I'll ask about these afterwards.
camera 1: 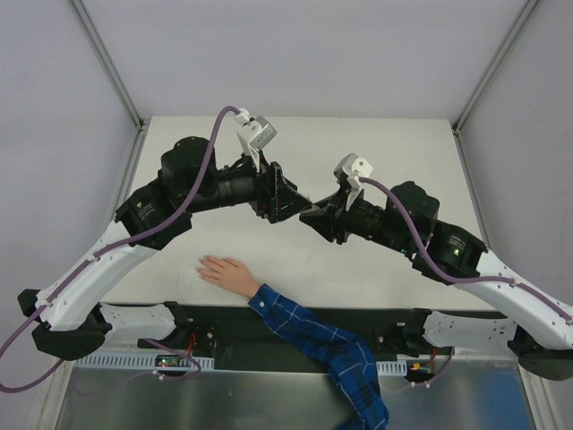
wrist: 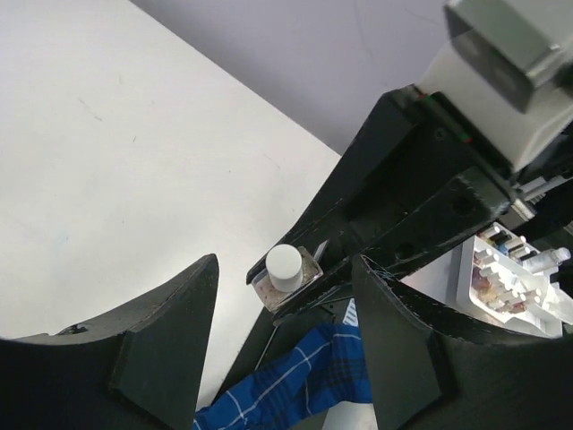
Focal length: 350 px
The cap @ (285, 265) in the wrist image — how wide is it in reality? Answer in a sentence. A grasp on the cap @ (285, 265) in the wrist image requires a jaw opening of about 0.017 meters.
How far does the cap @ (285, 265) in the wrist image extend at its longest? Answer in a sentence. At full length, the cap @ (285, 265) in the wrist image measures close to 0.025 meters.
